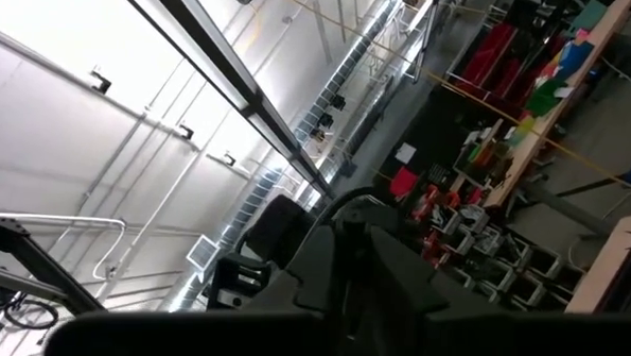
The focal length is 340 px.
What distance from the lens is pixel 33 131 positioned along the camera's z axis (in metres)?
1.98

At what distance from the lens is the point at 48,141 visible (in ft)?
6.82

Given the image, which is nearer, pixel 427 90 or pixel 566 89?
pixel 566 89

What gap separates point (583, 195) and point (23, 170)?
4.08m

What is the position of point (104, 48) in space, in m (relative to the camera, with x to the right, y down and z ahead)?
(-1.278, -0.783, 2.059)

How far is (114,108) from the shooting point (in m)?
2.33

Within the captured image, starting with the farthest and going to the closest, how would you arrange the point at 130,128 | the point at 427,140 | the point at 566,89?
the point at 427,140, the point at 130,128, the point at 566,89

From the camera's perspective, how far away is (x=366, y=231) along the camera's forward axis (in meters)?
0.10

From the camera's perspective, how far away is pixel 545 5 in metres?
3.50

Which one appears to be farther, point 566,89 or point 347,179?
point 347,179

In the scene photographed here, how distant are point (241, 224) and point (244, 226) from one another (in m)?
0.08

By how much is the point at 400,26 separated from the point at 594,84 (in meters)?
2.44

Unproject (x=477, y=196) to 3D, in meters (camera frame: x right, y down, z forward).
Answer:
(1.088, 0.122, 2.301)

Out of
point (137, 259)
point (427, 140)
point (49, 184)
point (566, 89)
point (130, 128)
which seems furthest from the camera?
point (427, 140)

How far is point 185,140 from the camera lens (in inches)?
120.02

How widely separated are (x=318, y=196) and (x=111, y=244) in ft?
8.68

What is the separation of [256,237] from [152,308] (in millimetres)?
4349

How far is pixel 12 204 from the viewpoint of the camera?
209.1 centimetres

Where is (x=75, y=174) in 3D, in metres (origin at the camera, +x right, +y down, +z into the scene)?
(-1.663, -0.022, 2.349)

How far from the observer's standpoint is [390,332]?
0.244 feet

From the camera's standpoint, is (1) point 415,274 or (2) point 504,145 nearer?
(1) point 415,274

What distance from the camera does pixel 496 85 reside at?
430.4cm

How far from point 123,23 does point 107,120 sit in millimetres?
657
